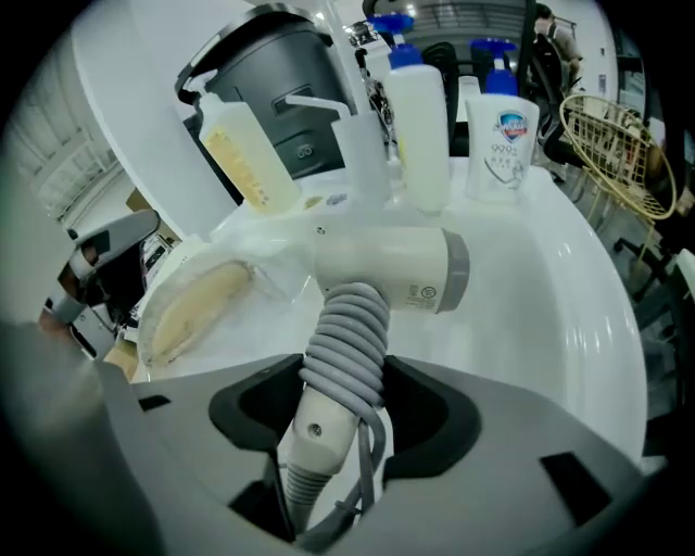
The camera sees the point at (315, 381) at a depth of 0.081 meters.
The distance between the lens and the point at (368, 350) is 0.092 meters.
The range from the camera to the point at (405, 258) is 0.097 meters.
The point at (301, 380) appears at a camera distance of 0.093 meters.
